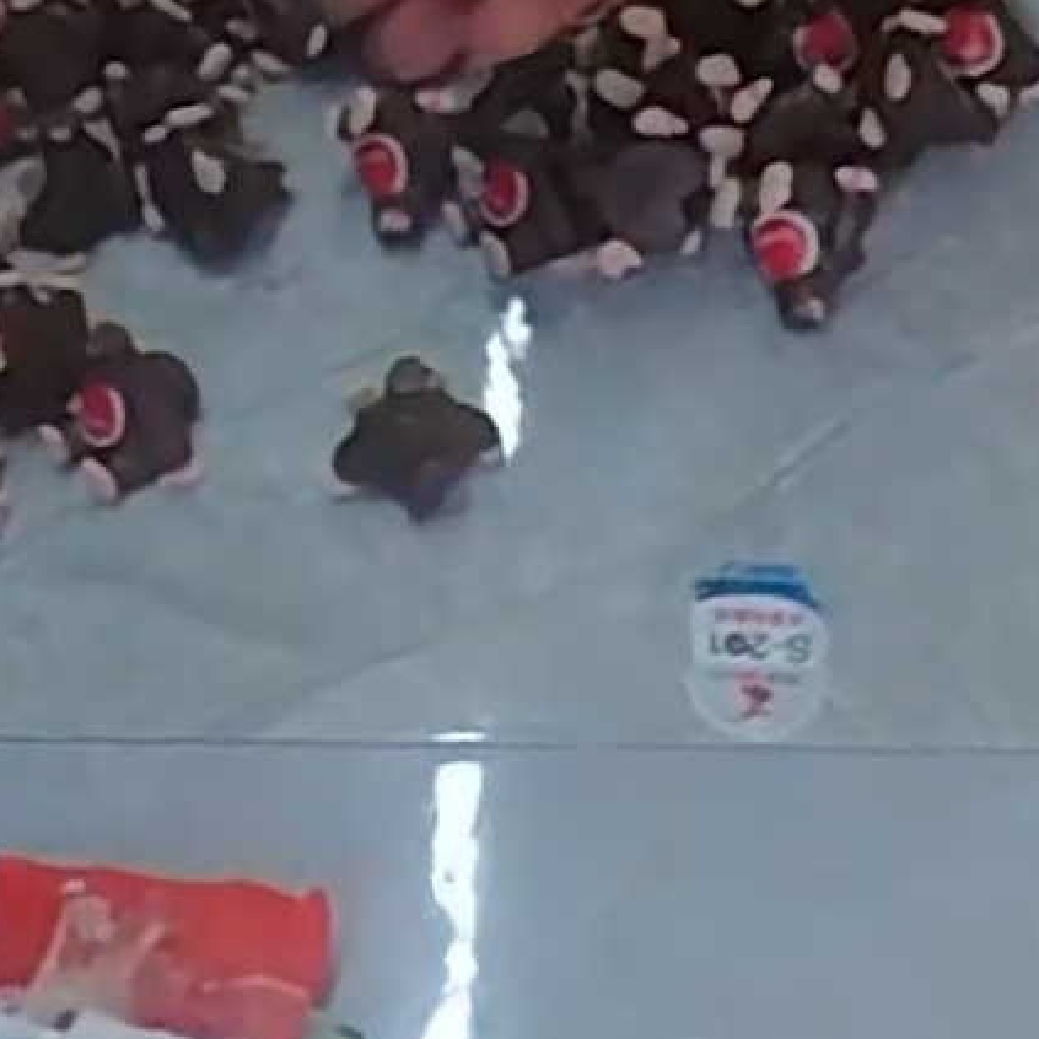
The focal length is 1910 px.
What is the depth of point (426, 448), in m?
0.27
